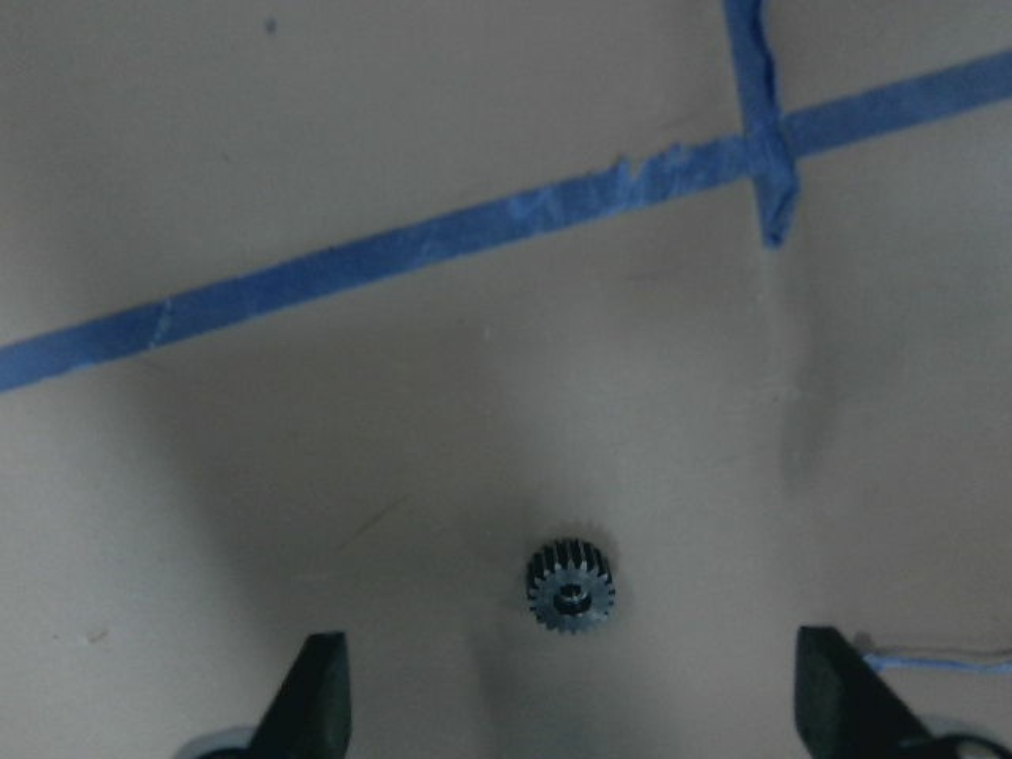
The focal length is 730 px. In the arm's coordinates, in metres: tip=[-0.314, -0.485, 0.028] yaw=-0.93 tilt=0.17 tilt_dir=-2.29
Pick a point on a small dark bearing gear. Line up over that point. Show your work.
Small dark bearing gear: at (571, 581)
Going straight down, the gripper lands at: (557, 591)
Gap right in the image ≈ 0.004 m
Gap up in the image ≈ 0.003 m
Image right, in the arm's axes = (cos(yaw), sin(yaw)) = (cos(-0.93), sin(-0.93)) = (0.598, -0.802)
Image up, in the arm's axes = (-sin(yaw), cos(yaw)) = (0.802, 0.598)
Move = gap right × image right + gap up × image up = 0.004 × (0.598, -0.802) + 0.003 × (0.802, 0.598) = (0.005, -0.001) m
New position = tip + move = (-0.314, -0.485) + (0.005, -0.001) = (-0.309, -0.486) m
Length of the move = √(0.005² + (-0.001)²) = 0.005 m
Lined up before the move (within 0.02 m)? 0.005 < 0.02, so yes
